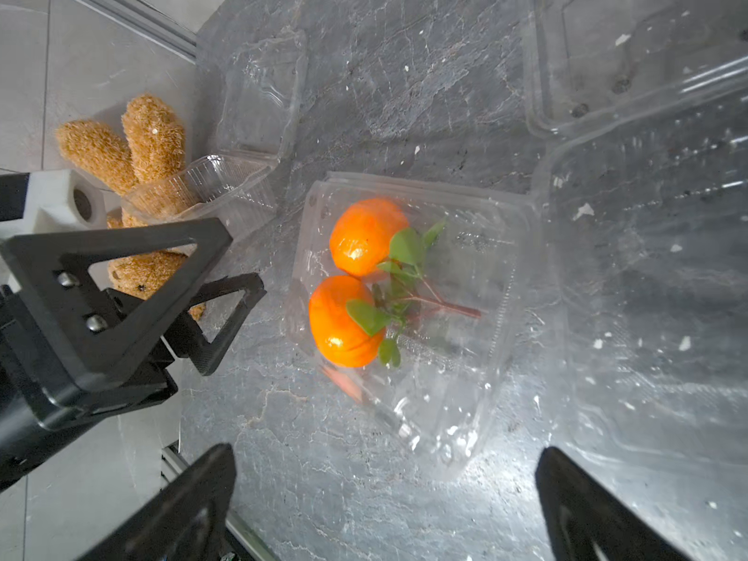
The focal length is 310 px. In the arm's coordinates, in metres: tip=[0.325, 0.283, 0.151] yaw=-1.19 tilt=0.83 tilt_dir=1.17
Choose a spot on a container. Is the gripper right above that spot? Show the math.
Container: at (443, 388)
Going straight down, the gripper lands at: (522, 381)
Offset right in the picture ≈ -0.058 m
Offset up in the picture ≈ -0.012 m
Picture right, in the arm's axes = (cos(yaw), sin(yaw)) = (cos(-1.19), sin(-1.19)) = (0.372, -0.928)
Picture up, in the arm's axes = (-sin(yaw), cos(yaw)) = (0.928, 0.372)
Move = offset right × picture right + offset up × picture up = -0.058 × (0.372, -0.928) + (-0.012) × (0.928, 0.372) = (-0.033, 0.049) m
Target = tip + move = (0.325, 0.283) + (-0.033, 0.049) = (0.292, 0.332) m
Length of the move = √((-0.033)² + 0.049²) = 0.059 m
Lined up (within 0.02 m)? 0.059 ≥ 0.02, so no
